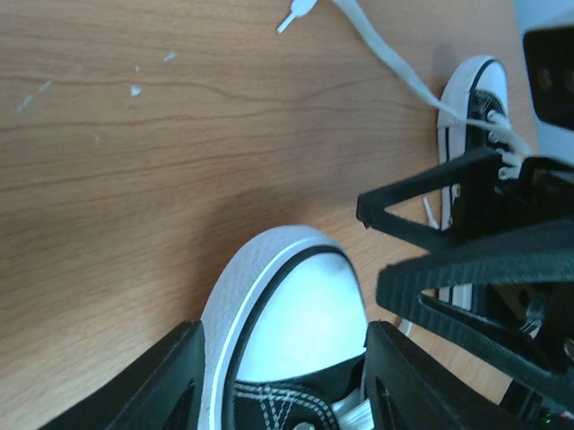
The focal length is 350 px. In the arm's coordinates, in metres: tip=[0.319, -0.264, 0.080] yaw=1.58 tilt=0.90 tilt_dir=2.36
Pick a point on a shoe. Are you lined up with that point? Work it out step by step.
Shoe: pixel (283, 318)
Spot straight below the gripper: (216, 326)
Gap right in the image ≈ 0.024 m
Gap up in the image ≈ 0.002 m
Image right, in the arm's axes = (cos(yaw), sin(yaw)) = (cos(1.58), sin(1.58)) = (-0.009, 1.000)
Image up, in the arm's axes = (-sin(yaw), cos(yaw)) = (-1.000, -0.009)
Move = gap right × image right + gap up × image up = 0.024 × (-0.009, 1.000) + 0.002 × (-1.000, -0.009) = (-0.002, 0.024) m
Goal = tip + move = (0.319, -0.264) + (-0.002, 0.024) = (0.317, -0.240) m
Distance to move = √((-0.002)² + 0.024²) = 0.024 m
Lined up (within 0.02 m)? 0.024 ≥ 0.02, so no
